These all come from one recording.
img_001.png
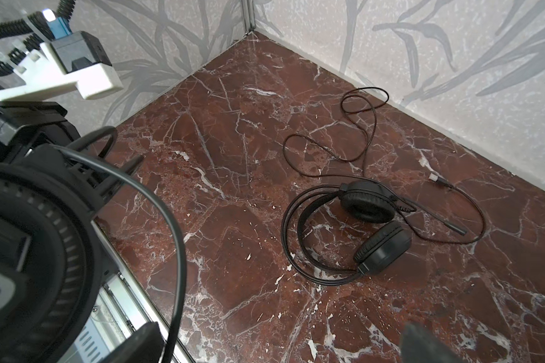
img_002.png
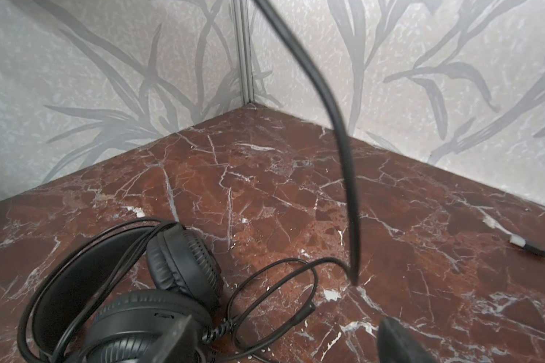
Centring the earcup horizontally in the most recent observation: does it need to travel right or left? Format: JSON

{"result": "right"}

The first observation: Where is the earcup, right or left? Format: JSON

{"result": "right"}

